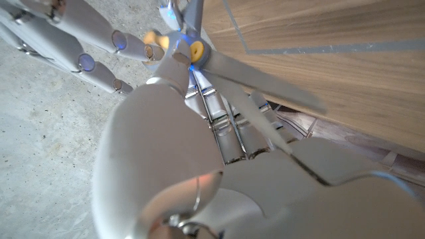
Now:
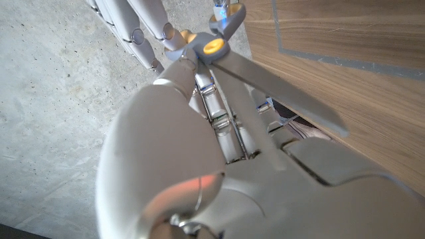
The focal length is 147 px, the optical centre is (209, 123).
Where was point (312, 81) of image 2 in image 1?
[284, 72]
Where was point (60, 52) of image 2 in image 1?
[29, 116]
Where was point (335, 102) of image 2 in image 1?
[309, 86]
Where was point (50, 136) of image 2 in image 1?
[38, 205]
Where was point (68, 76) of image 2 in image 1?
[44, 137]
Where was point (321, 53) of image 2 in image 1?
[284, 46]
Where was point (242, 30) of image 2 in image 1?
[208, 41]
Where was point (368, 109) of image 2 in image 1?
[338, 85]
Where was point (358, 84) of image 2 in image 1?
[324, 66]
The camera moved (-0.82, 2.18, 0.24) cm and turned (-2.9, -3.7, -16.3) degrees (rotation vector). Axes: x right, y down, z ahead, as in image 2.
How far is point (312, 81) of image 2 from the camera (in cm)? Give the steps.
Same point in image 1: (284, 72)
Lens distortion: small, but non-square pixels can throw off triangulation
Depth by eye ≈ 45.7 cm
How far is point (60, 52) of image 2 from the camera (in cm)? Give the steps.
Same point in image 1: (29, 116)
Lens distortion: small, but non-square pixels can throw off triangulation
Depth by eye ≈ 53.2 cm
